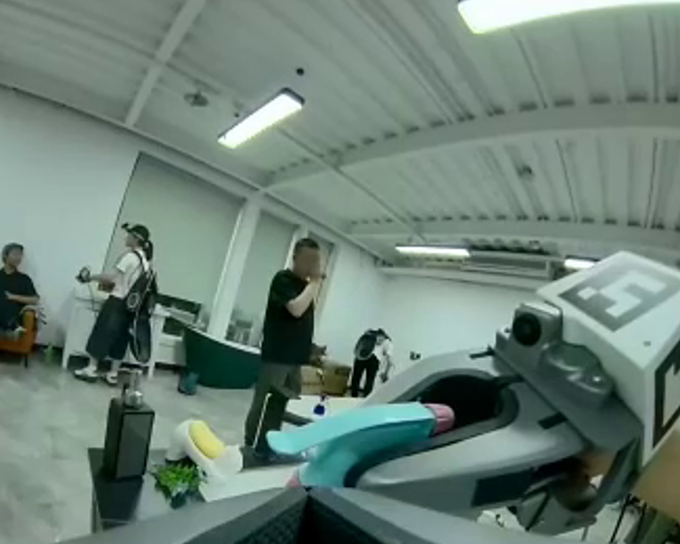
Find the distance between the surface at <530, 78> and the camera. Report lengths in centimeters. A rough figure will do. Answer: 173
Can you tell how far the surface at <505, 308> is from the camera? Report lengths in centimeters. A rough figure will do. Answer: 442
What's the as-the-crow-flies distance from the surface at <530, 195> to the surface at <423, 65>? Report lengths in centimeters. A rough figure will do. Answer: 172
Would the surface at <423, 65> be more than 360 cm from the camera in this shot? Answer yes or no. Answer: no
